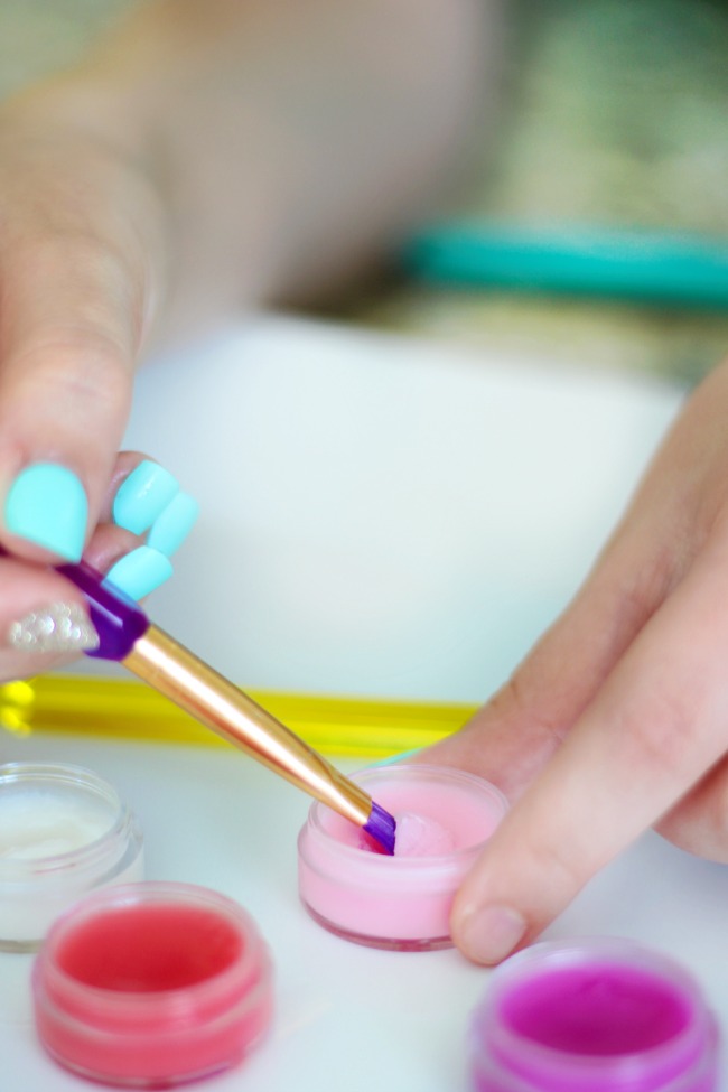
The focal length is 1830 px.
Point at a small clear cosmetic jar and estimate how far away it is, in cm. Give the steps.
Position in the image: (414, 865)
Edges: (320, 923), (486, 782)
Size in the image = √((486 - 320)² + (923 - 782)²) = 218 px
Physical size ≈ 2.8 cm
Depth = focal length · physical size / size in the image = 1830 · 2.8 / 218 = 23.5 cm
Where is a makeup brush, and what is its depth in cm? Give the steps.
Position in the image: (218, 702)
Edges: (61, 571), (393, 840)
Size in the image = √((393 - 61)² + (840 - 571)²) = 427 px
Physical size ≈ 5.4 cm
Depth = focal length · physical size / size in the image = 1830 · 5.4 / 427 = 23.1 cm
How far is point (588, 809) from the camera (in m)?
0.230
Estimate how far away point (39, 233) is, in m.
0.268
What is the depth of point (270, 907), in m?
0.245
